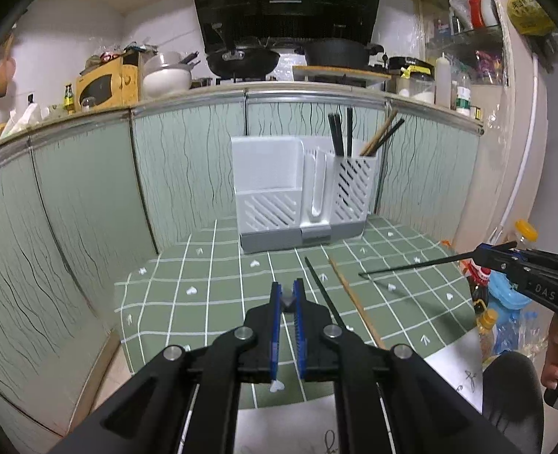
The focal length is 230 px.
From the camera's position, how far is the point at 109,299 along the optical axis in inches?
23.06

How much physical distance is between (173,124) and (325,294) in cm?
71.2

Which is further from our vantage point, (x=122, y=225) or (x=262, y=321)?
(x=122, y=225)

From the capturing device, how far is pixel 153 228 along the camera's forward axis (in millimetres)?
865

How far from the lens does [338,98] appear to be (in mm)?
596

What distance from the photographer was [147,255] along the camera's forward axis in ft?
2.800

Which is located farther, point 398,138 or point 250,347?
point 398,138

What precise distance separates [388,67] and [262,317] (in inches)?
49.80

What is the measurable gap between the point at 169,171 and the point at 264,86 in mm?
439

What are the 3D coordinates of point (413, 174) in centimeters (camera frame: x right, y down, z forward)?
(46.2, -18.6, 67.1)

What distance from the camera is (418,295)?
0.285 meters

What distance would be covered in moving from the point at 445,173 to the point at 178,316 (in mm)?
902

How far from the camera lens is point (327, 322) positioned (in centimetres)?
8.5

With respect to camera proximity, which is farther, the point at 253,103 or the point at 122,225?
the point at 122,225

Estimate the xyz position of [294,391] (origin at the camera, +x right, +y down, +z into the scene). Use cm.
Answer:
(1.4, 16.3, 18.1)

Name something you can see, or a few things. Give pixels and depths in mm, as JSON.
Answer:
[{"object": "green checked tablecloth", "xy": [219, 285], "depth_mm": 314}]

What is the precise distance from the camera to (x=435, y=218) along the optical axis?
0.744 metres

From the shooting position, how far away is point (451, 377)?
0.522 ft
